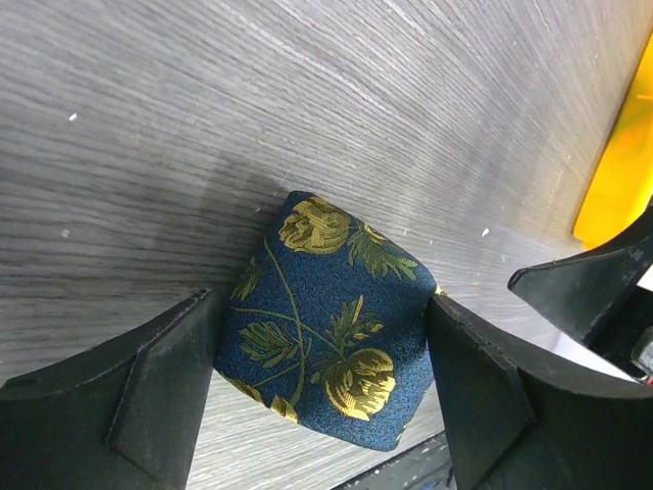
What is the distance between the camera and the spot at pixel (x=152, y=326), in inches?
Depth: 4.2 in.
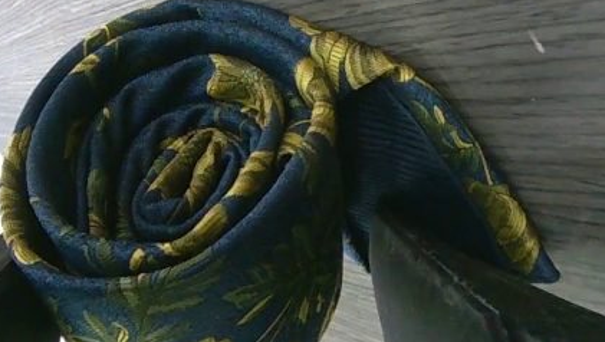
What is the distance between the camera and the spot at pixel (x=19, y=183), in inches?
Depth: 4.6 in.
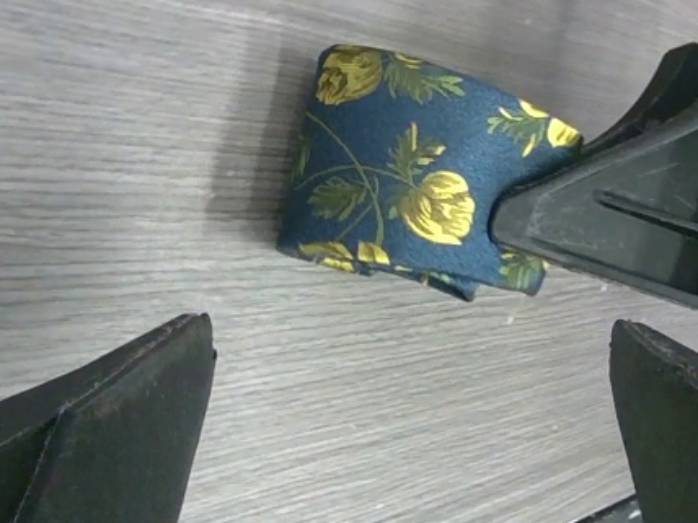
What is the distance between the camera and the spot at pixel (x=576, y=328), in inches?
Depth: 13.8 in.
